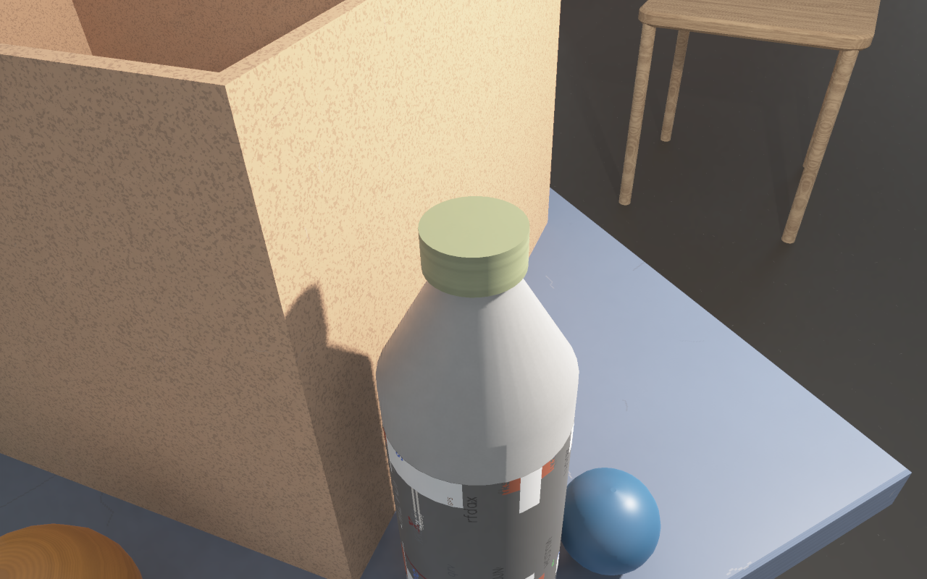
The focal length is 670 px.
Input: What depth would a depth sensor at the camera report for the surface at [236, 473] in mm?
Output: 261 millimetres.
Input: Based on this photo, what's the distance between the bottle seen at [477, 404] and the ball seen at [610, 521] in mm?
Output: 110 millimetres.
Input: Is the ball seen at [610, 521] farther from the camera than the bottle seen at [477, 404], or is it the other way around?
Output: The ball.
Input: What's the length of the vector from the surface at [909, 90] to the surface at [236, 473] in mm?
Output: 2514 millimetres.
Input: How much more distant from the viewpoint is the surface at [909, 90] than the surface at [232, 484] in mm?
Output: 1876 millimetres.
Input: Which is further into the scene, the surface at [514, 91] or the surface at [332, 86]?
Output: The surface at [514, 91].
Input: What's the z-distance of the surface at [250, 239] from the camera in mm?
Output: 175 millimetres.
